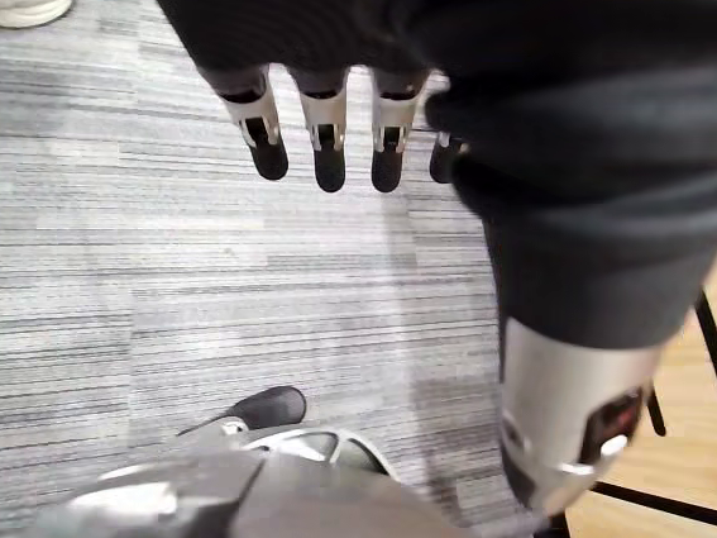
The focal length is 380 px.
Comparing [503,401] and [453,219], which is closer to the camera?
[503,401]

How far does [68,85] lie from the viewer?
60.8cm

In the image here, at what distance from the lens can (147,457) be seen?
0.502 meters

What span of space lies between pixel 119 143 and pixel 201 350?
0.341 m

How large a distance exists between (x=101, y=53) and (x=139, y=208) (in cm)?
27.6

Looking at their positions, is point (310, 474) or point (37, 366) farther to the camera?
point (37, 366)

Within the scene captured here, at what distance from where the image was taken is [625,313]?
0.059 metres

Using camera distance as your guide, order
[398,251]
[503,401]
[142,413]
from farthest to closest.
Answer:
[398,251], [142,413], [503,401]

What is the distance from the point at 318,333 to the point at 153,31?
1.932 ft

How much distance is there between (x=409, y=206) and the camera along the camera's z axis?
73.5 cm

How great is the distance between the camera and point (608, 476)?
0.511m

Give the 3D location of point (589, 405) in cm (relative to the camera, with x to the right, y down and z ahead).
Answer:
(4.2, 2.5, 6.8)

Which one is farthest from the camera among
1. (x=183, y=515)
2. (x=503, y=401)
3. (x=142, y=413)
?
(x=142, y=413)

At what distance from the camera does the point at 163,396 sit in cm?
52.5

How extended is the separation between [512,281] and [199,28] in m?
0.080

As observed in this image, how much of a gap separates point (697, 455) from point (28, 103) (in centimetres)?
98.1

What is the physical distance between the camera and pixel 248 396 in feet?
1.821

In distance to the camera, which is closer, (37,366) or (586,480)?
(586,480)

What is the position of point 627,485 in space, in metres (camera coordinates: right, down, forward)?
(0.351, 0.282, 0.483)

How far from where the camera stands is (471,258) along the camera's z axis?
29.26 inches

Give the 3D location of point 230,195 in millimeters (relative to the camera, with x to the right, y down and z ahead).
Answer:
(-207, -119, 632)

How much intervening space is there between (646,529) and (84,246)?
2.712ft

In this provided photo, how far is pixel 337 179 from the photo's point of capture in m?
0.189
